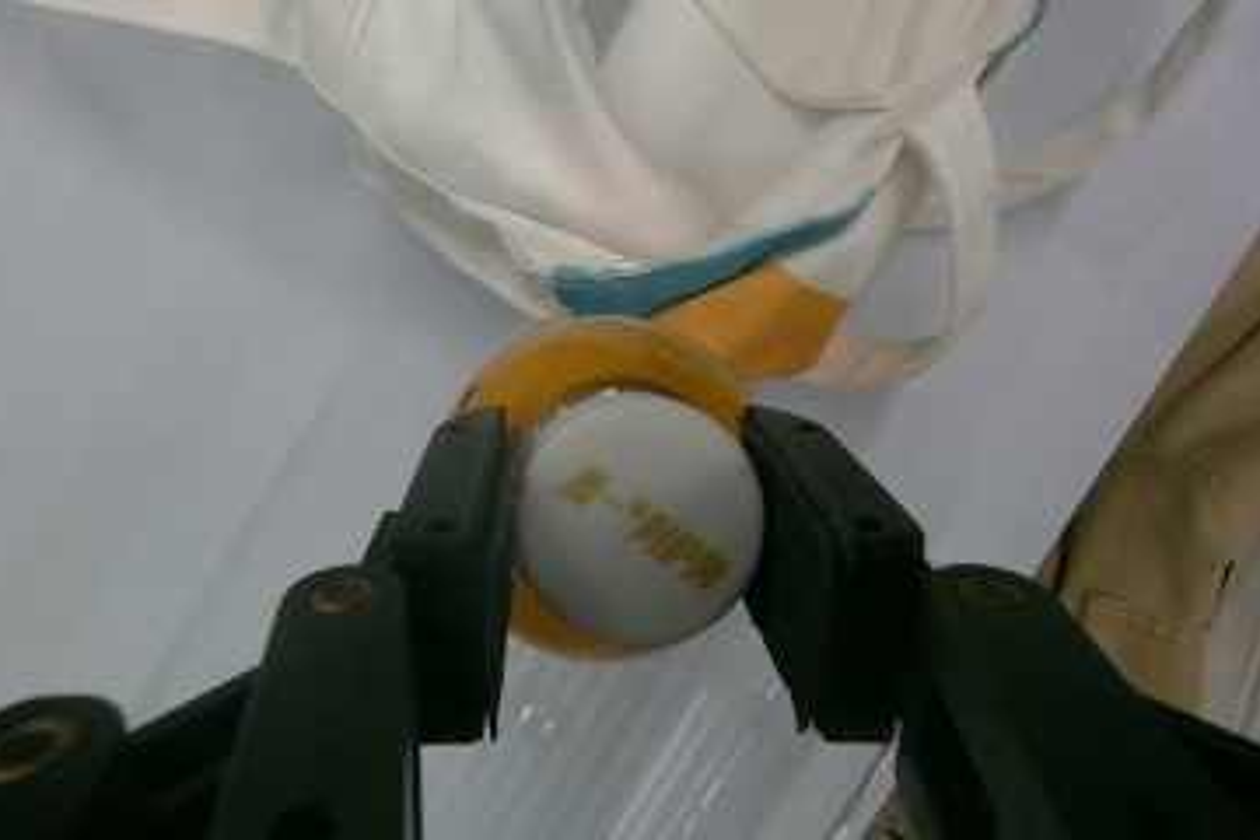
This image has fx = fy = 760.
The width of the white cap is one inch.
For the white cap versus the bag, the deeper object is the bag.
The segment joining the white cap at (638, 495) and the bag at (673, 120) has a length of nine inches.
